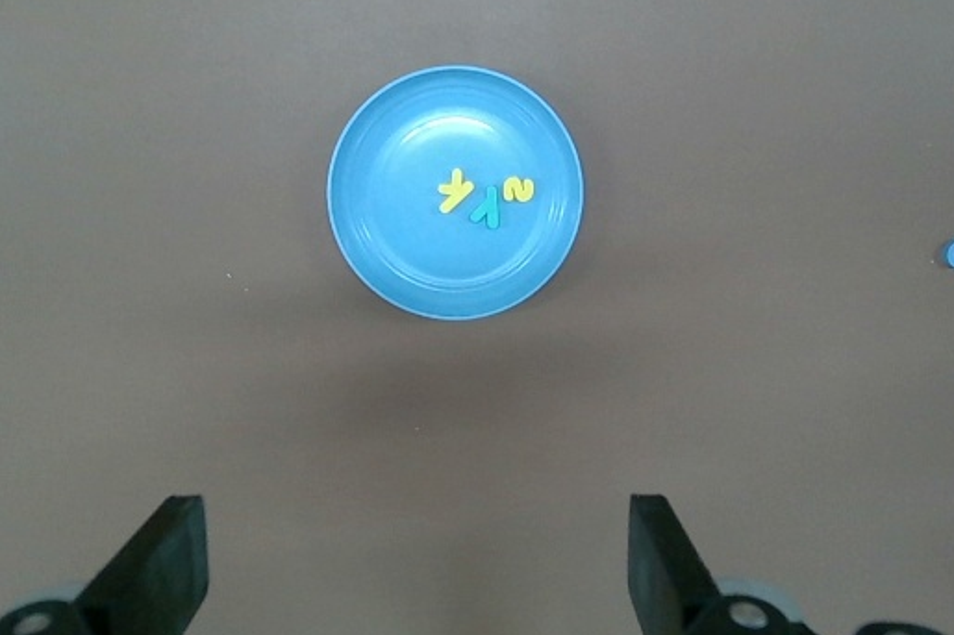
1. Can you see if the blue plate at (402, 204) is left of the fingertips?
yes
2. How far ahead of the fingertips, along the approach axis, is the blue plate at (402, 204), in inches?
approx. 16.4 inches
